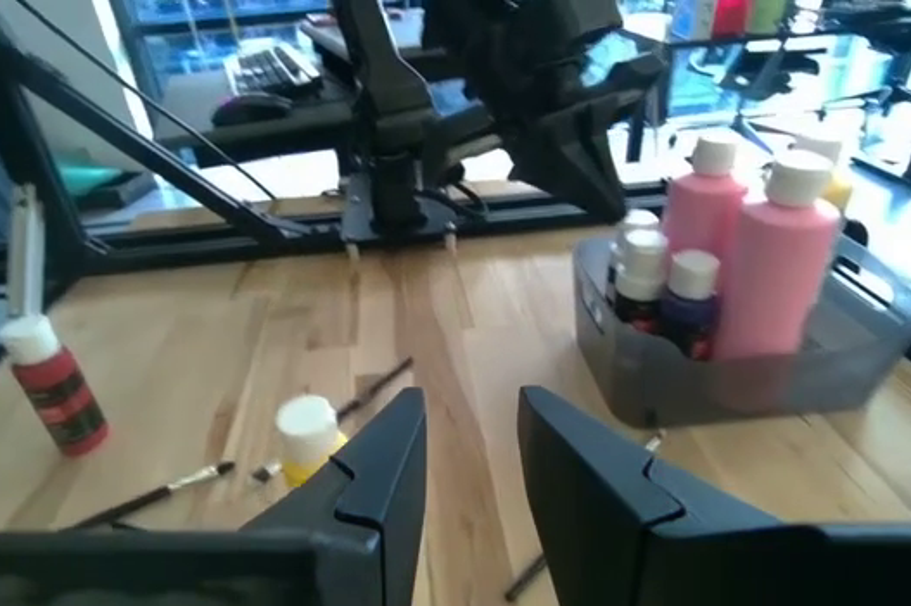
If a robot correctly reported which side of the white cap at pixel (26, 335) the pink bottle at pixel (787, 230) is on, what did it report, right or left?
Right.
To nudge the pink bottle at pixel (787, 230) with the gripper, which way should the gripper head, right or left, from the camera's view?
Right.
Is the gripper's right side, from the camera's view, the side facing the white cap at pixel (26, 335)?
No.
